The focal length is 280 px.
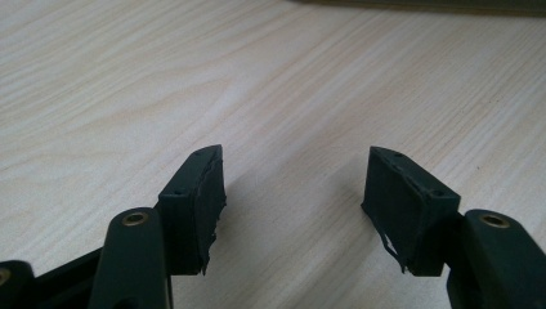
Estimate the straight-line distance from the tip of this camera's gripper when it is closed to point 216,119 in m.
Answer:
0.045

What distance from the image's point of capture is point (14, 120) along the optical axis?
127 mm

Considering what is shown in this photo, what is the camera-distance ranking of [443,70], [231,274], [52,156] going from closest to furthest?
[231,274]
[52,156]
[443,70]

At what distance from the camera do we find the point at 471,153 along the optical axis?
0.121 m

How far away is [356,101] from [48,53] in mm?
161

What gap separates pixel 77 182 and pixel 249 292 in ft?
0.271

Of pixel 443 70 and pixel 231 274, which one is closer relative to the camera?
pixel 231 274

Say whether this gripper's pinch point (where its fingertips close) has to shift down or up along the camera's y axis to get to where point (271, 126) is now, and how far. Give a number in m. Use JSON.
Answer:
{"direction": "up", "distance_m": 0.020}

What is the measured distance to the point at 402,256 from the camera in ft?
0.235

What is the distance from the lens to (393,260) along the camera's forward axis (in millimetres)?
101

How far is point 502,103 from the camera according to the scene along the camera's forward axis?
0.133 metres

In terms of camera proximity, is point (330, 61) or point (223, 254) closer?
point (223, 254)

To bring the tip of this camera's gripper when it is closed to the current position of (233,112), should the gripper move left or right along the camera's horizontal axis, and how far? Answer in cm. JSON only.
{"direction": "left", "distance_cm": 2.8}

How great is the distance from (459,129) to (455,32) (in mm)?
65

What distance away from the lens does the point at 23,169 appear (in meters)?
0.116

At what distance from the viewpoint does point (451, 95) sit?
13.5 centimetres

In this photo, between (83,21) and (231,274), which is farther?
(83,21)

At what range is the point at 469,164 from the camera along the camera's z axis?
0.119 m

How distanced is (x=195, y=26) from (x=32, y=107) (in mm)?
89

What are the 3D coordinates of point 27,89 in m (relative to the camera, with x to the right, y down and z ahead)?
(-0.120, -0.032, 0.135)

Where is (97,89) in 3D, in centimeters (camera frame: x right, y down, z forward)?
(-8.6, -3.2, 13.6)

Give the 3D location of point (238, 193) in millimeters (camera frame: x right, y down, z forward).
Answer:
(-14, 16, 113)

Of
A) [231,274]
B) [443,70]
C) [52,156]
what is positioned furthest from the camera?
[443,70]

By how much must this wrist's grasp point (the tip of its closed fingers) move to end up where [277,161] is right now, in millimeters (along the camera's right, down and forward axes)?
(-8, -4, 5)

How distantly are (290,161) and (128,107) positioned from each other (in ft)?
0.264

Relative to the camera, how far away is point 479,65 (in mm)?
144
